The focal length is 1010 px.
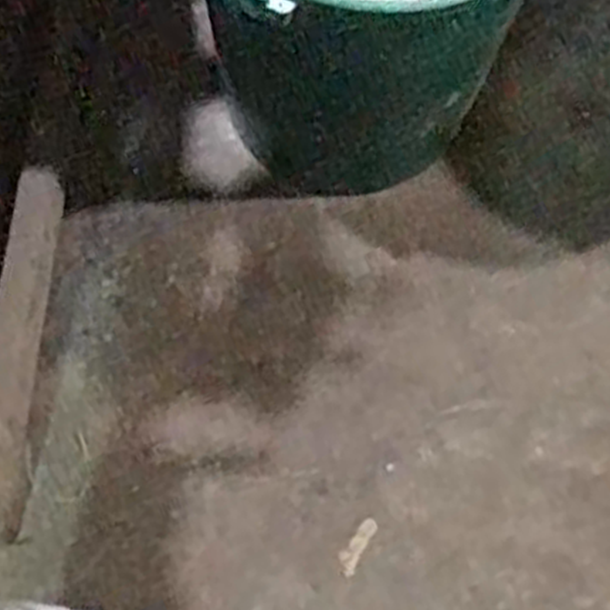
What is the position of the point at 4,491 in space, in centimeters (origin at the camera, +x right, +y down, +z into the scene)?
(-37.1, 22.9, 128.7)

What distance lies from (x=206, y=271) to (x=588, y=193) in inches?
23.48

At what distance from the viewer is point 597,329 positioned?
147.0 cm

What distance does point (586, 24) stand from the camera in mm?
1604

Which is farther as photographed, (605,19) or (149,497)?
(605,19)

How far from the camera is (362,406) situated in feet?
4.66

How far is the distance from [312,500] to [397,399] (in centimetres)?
18.0

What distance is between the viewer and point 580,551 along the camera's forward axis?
134.5cm

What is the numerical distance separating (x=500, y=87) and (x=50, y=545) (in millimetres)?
950

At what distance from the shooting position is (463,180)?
5.107 ft

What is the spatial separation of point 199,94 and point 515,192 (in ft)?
1.73

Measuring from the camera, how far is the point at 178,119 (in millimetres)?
1615

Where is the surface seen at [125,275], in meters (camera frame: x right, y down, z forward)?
(-0.260, -0.043, 1.477)

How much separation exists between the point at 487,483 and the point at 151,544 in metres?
0.45

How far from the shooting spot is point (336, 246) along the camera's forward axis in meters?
1.51

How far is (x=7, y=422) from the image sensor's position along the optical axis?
1.24m

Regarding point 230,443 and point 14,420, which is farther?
point 230,443

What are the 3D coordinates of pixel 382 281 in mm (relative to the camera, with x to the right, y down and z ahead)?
(114, -35, 1483)

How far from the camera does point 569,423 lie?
140.9 cm

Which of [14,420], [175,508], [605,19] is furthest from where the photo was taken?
[605,19]

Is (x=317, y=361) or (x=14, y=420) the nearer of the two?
(x=14, y=420)

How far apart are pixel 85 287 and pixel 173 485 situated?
12.20 inches

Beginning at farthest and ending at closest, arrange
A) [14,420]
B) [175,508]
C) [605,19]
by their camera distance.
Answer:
[605,19]
[175,508]
[14,420]
